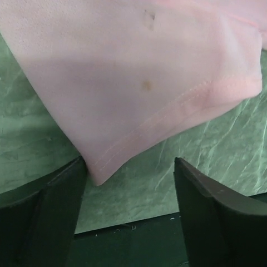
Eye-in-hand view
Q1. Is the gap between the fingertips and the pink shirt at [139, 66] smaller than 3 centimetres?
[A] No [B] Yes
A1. A

